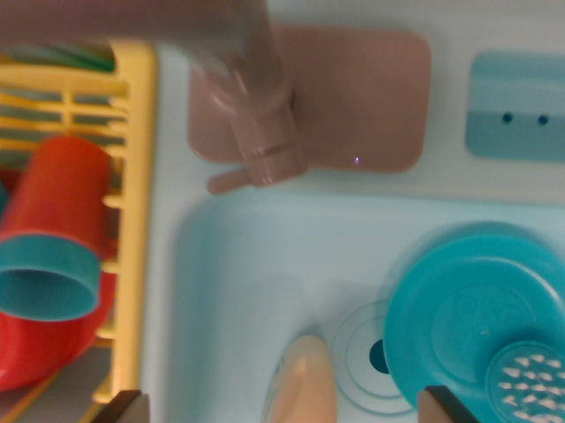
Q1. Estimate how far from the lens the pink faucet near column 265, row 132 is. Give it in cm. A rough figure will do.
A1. About 15 centimetres.

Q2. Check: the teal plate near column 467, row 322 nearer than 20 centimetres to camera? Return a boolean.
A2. False

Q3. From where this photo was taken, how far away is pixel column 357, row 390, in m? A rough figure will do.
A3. Pixel column 357, row 390 sits about 0.28 metres away.

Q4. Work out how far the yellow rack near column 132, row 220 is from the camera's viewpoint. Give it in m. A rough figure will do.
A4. It's roughly 0.20 metres from the lens.

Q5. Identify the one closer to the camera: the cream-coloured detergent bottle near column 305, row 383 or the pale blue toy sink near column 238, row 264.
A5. The cream-coloured detergent bottle is the nearer one.

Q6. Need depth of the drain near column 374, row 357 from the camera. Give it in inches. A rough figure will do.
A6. 11 inches.

